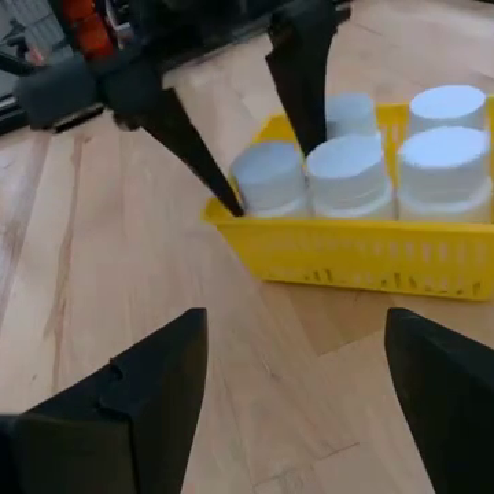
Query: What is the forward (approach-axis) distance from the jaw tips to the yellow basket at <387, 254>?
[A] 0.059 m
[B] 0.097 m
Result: [B] 0.097 m
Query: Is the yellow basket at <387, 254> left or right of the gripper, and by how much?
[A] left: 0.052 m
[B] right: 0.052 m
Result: [B] right: 0.052 m
